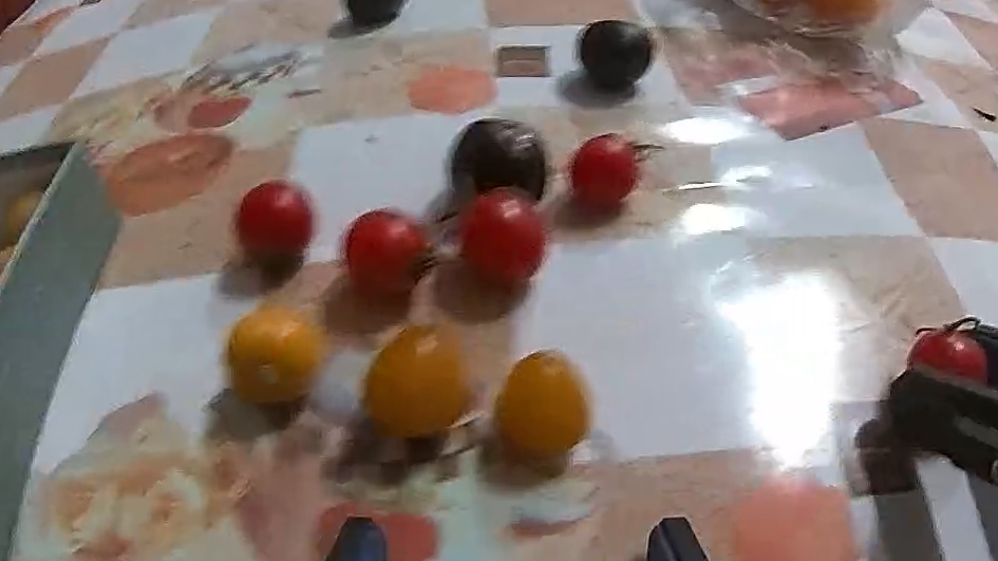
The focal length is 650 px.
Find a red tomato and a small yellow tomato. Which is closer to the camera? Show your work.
Red tomato: pixel (505, 241), depth: about 14.7 cm
Small yellow tomato: pixel (540, 403), depth: about 12.5 cm
Comparison: 12.5 < 14.7
Closer to the camera: small yellow tomato
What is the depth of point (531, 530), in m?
0.128
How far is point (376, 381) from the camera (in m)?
0.127
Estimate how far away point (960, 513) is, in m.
0.124
